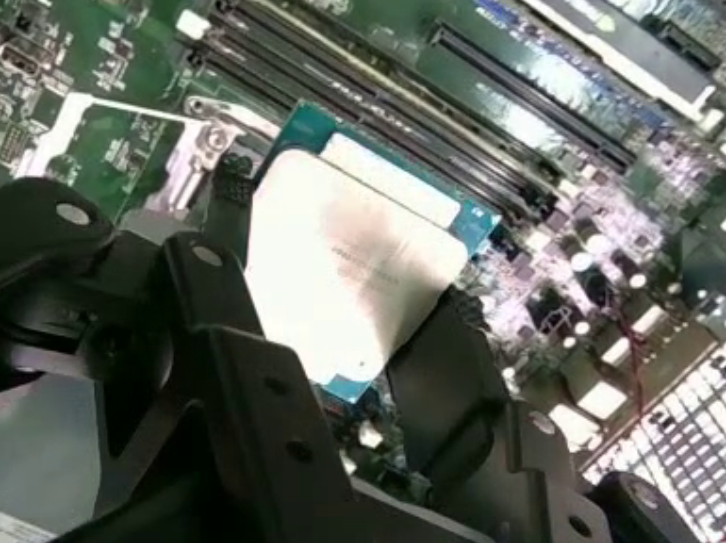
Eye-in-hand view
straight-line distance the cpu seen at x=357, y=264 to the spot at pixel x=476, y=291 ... 181 millimeters
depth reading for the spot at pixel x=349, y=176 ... 138 millimeters
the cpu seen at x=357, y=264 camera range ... 146 millimeters
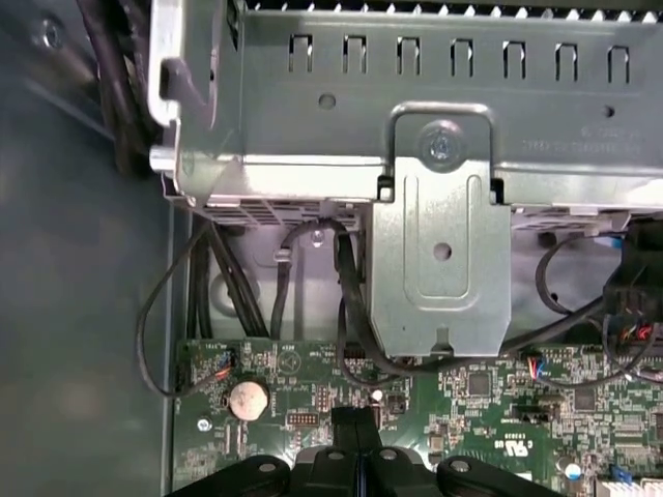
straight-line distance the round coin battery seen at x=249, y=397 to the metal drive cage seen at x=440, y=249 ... 131 millimeters
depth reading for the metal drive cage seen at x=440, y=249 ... 142 millimeters
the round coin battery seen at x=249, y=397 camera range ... 212 millimeters
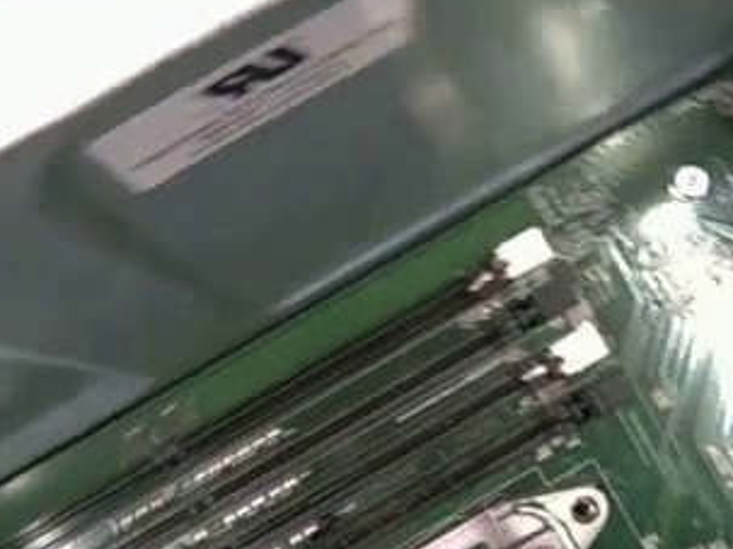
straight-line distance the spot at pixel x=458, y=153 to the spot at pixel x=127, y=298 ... 58 millimeters
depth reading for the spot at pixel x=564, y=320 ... 192 millimeters
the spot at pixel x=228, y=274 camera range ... 146 millimeters
